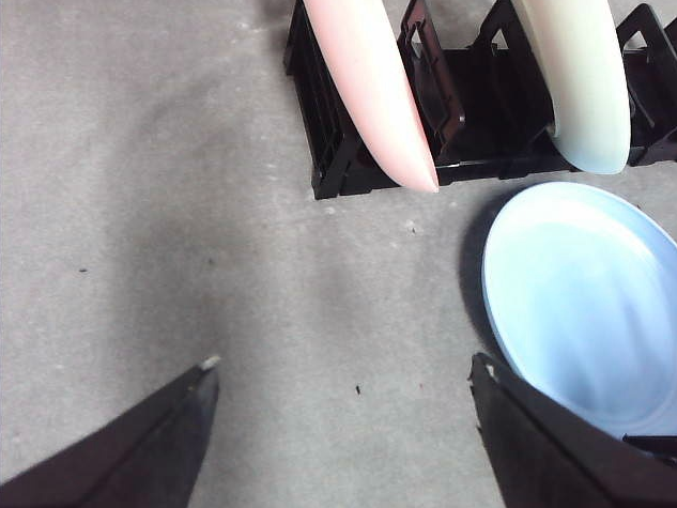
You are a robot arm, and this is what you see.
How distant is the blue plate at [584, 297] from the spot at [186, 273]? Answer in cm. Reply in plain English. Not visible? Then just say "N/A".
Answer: Around 29.5 centimeters, point to point.
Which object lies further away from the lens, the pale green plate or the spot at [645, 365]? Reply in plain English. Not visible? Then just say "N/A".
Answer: The spot at [645, 365] is further.
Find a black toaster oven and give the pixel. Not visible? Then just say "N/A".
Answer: N/A
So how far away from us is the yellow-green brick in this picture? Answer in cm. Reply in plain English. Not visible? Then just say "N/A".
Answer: N/A
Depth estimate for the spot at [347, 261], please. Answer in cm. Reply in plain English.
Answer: Depth: 34.0 centimeters.
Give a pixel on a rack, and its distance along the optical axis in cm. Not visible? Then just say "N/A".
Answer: [477, 116], 38.8 centimeters
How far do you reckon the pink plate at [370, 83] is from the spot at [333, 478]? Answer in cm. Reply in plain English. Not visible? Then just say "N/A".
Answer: It's about 22.3 centimeters.
